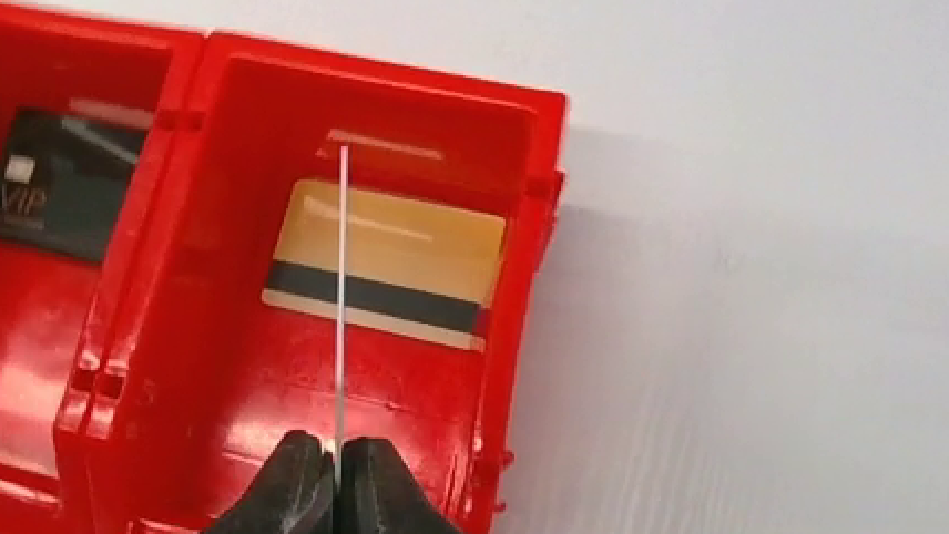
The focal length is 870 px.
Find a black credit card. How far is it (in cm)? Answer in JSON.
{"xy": [58, 189], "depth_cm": 35.1}
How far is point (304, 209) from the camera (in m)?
0.34
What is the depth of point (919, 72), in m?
0.35
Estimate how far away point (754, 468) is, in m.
0.32
